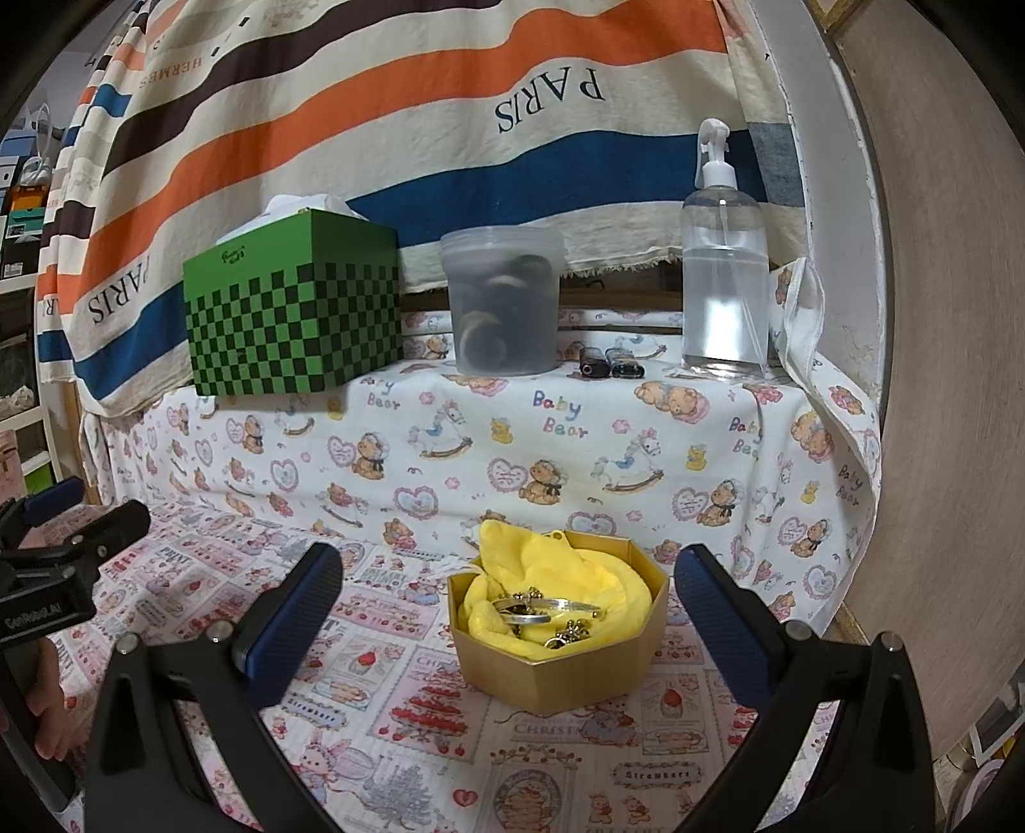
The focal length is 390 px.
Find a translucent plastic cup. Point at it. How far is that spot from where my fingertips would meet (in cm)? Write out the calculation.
Where the fingertips would meet: at (513, 540), depth ≈ 12.9 cm
Translucent plastic cup: at (503, 273), depth ≈ 24.9 cm
Forward = object depth - fingertip depth = 24.9 - 12.9 = 12.0 cm
Right of the fingertips ≈ -0.5 cm
Down from the fingertips ≈ -14.4 cm
Distance = sqrt(forward^2 + right^2 + down^2) = sqrt(12.0^2 + (-0.5)^2 + (-14.4)^2) = 18.8 cm
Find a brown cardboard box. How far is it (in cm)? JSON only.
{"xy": [582, 678], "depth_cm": 15.2}
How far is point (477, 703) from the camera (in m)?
0.168
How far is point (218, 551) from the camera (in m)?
0.275
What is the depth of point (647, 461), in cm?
24.2
